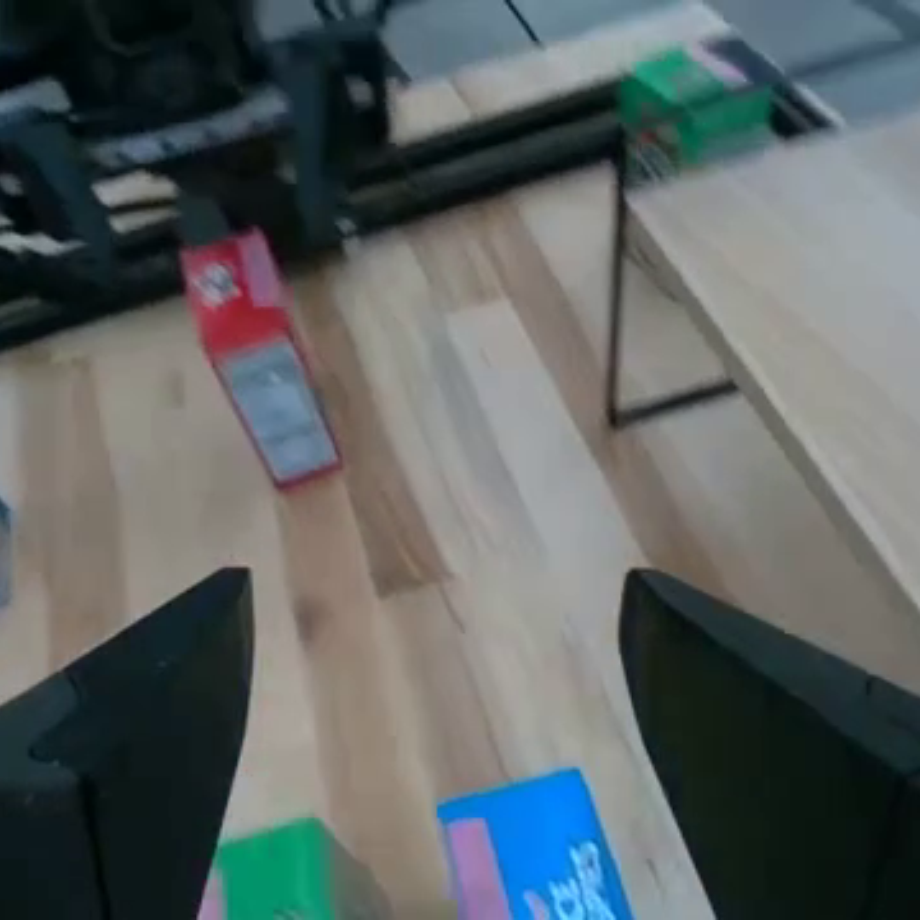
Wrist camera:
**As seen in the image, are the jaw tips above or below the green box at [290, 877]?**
Above.

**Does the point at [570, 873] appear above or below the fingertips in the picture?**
Below.

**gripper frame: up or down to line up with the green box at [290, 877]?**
Down.

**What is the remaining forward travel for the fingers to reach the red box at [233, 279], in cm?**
31.6 centimetres.

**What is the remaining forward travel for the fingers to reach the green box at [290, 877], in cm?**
8.0 centimetres.

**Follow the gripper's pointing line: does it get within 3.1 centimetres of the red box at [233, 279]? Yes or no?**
No.

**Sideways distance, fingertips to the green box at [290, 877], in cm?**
Left: 3.2 centimetres.

